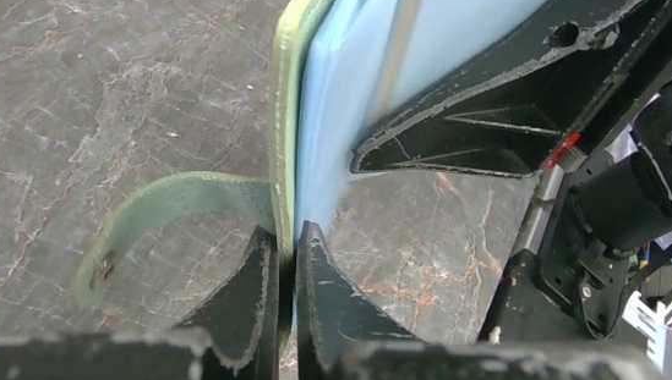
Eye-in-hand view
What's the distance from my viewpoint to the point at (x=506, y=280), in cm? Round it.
38
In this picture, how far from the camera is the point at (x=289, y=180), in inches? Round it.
5
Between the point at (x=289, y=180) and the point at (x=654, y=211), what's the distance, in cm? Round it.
36
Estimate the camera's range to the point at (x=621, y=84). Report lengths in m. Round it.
0.20
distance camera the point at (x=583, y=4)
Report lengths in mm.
168
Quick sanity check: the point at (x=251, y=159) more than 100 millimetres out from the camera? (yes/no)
Yes.
